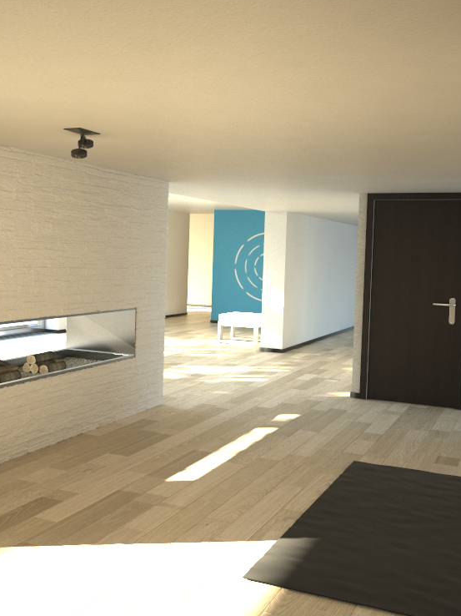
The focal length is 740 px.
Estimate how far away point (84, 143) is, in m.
3.804
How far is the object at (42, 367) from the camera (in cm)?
554.5
